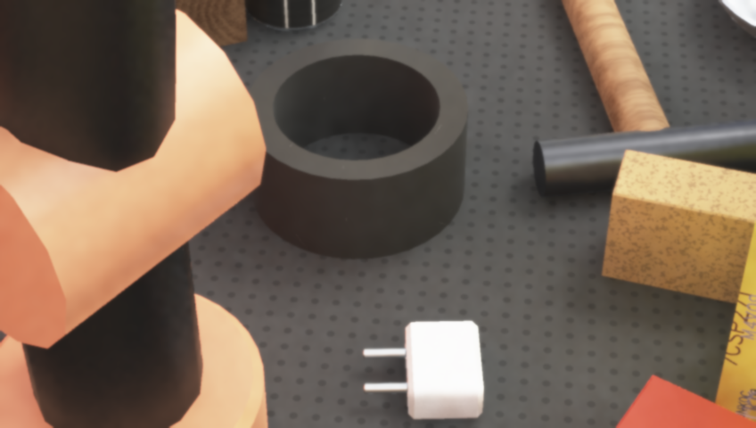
Question: Are the camera and the plug near (437, 370) separated by more than 50 cm? (yes/no)
Answer: yes

Question: Are the camera and the surface at (513, 373) separated by more than 30 cm? (yes/no)
Answer: yes

Question: Are the camera and the surface at (646, 221) separated by more than 27 cm? (yes/no)
Answer: yes

Question: Are the camera and the surface at (286, 403) separated by more than 30 cm? (yes/no)
Answer: yes

Question: Are the camera and the surface at (626, 410) separated by more than 29 cm? (yes/no)
Answer: yes

Question: Are the camera and the surface at (623, 182) separated by more than 100 cm? (yes/no)
Answer: no

Question: Say the depth of the surface at (357, 166). (in cm)
Answer: about 67.4 cm

Question: I'm wondering how far the surface at (646, 221) is from the plug near (437, 370). (in cm)
Answer: about 11.4 cm

